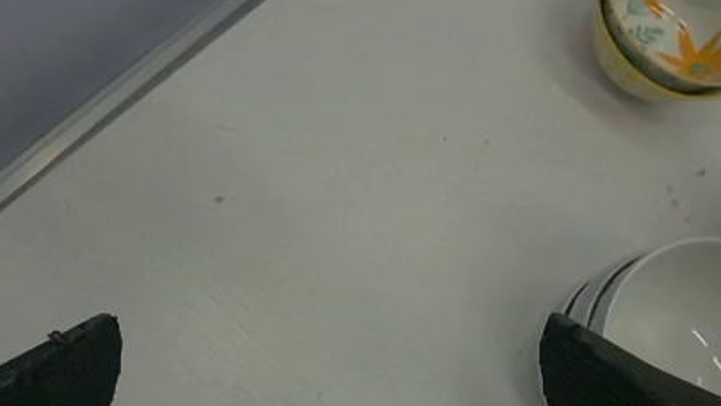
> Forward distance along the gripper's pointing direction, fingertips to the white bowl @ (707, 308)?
Roughly 14.8 centimeters ahead of the tips.
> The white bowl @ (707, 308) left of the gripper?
No
